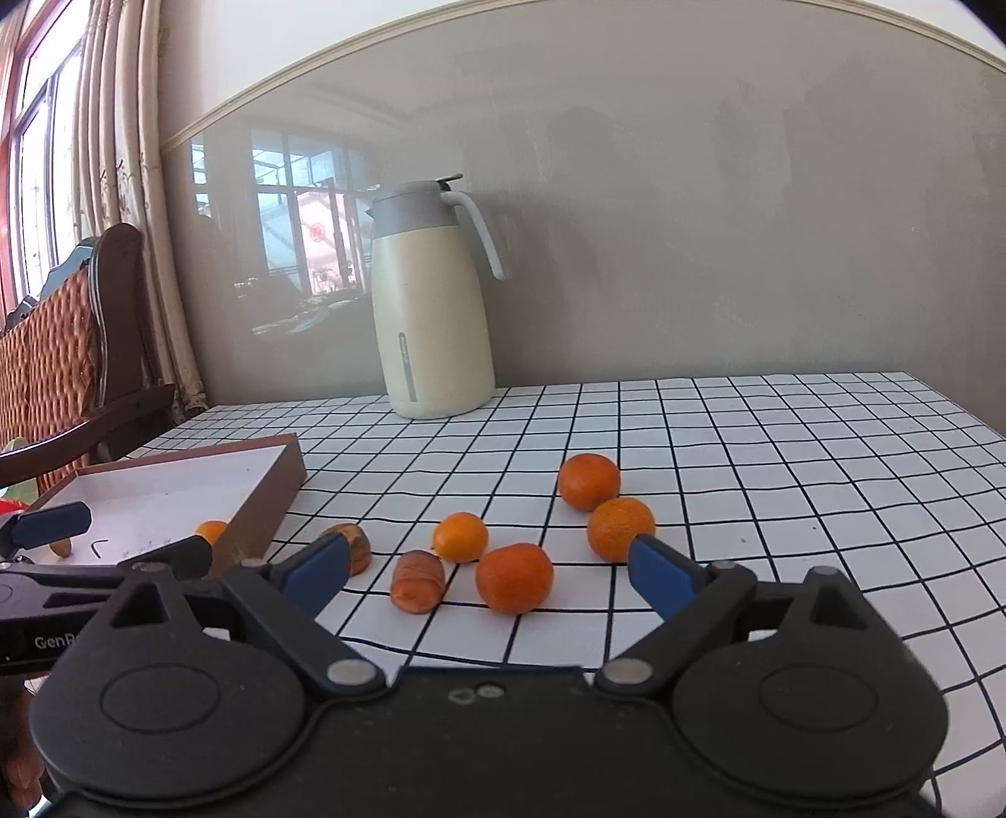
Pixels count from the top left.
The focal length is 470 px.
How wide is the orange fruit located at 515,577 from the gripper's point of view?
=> I'd say 40 mm.
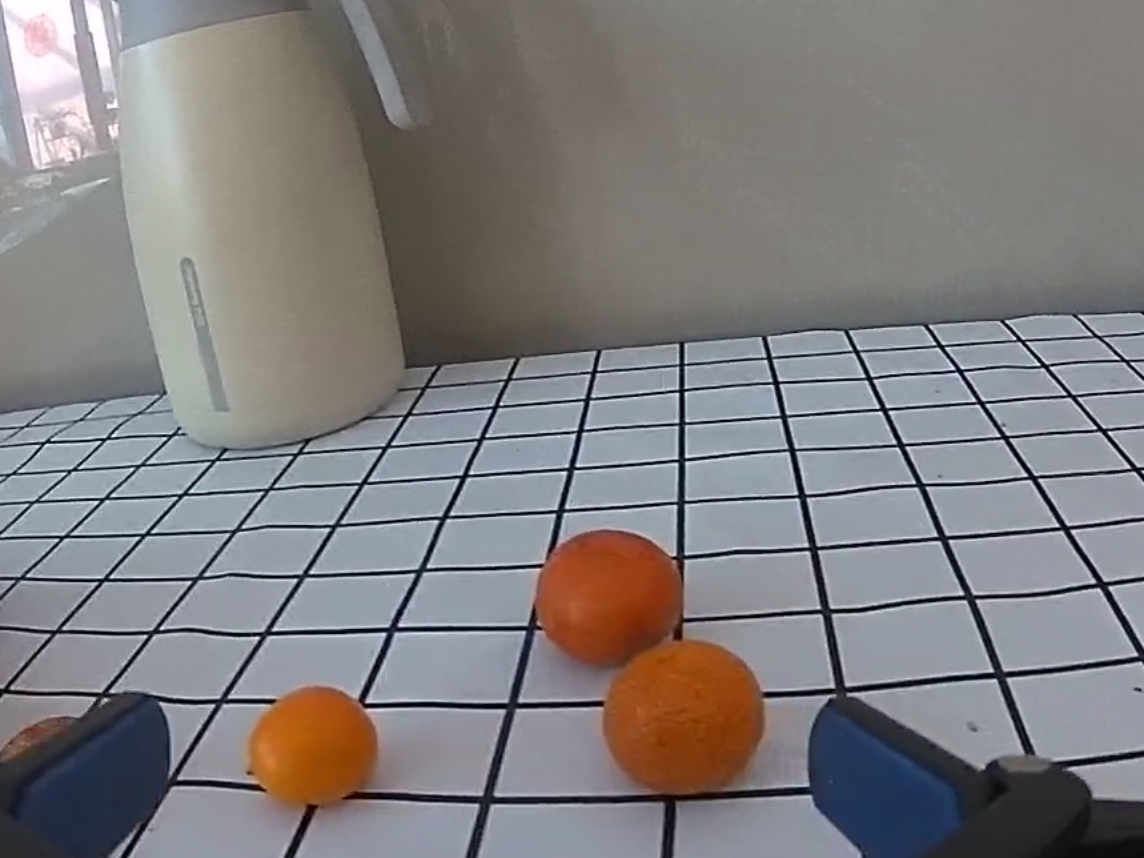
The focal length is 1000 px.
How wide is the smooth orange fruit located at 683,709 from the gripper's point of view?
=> I'd say 39 mm.
